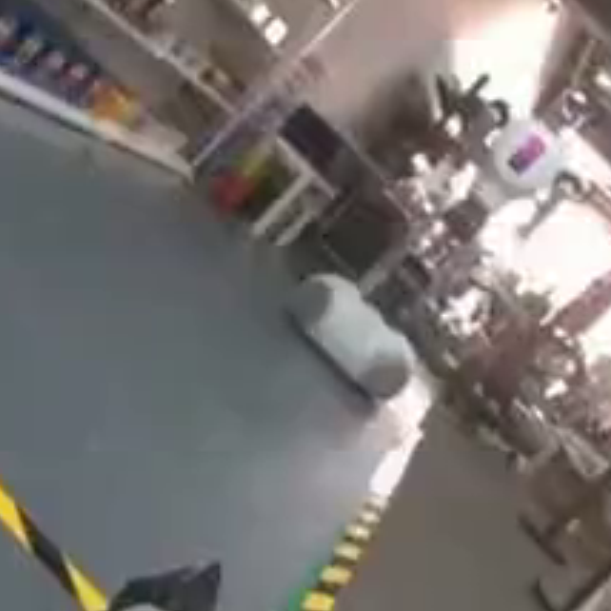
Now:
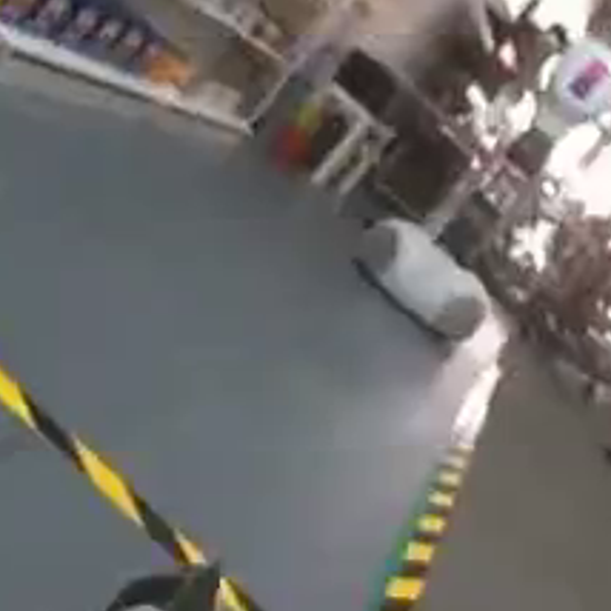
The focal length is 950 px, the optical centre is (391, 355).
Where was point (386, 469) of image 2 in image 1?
[295, 519]
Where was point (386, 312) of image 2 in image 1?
[312, 365]
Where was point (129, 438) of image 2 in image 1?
[26, 462]
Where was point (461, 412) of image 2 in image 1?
[378, 470]
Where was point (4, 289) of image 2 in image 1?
out of view
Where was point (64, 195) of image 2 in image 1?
out of view
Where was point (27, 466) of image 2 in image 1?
out of view
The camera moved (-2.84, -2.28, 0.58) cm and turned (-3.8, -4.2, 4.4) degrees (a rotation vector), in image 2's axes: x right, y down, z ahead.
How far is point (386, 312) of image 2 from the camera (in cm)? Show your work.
Match in image 1: (312, 365)
Lens distortion: small
Without the rotation = (312, 365) rotated by (3.8, 4.2, -4.4) degrees = (380, 305)
Parallax in y = 305 - 312 = -7 px, too small to triangulate
Depth by eye: about 379.7 cm
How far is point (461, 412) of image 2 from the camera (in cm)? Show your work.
Match in image 1: (378, 470)
Lens distortion: small
Without the rotation = (378, 470) rotated by (3.8, 4.2, -4.4) degrees = (454, 405)
Parallax in x = 454 - 461 = -7 px, too small to triangulate
Depth by eye: about 325.3 cm
